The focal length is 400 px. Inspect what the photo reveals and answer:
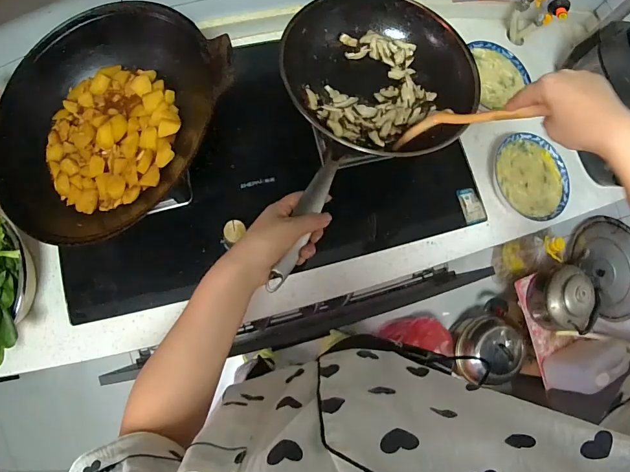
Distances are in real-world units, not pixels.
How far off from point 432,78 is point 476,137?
0.587 ft

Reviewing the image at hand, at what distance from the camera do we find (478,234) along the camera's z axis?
67.7cm

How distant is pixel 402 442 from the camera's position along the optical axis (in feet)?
0.75

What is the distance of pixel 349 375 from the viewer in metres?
0.36

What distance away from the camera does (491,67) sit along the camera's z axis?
2.292 ft

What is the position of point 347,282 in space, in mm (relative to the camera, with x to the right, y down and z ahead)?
(52, 76, 642)

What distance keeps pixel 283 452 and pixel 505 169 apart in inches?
24.89

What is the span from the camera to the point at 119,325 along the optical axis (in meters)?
0.58

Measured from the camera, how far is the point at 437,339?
1183mm

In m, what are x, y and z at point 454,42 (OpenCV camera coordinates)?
(0.226, -0.330, 0.585)

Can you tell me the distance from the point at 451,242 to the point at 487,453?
1.627ft

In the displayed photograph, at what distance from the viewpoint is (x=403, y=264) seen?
2.130 feet

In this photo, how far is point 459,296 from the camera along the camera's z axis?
1399 mm

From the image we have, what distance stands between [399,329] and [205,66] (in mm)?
1030

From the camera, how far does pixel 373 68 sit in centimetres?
62.7

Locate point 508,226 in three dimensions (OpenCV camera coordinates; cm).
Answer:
(35.8, -1.6, 67.7)

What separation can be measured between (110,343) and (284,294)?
12.10 inches
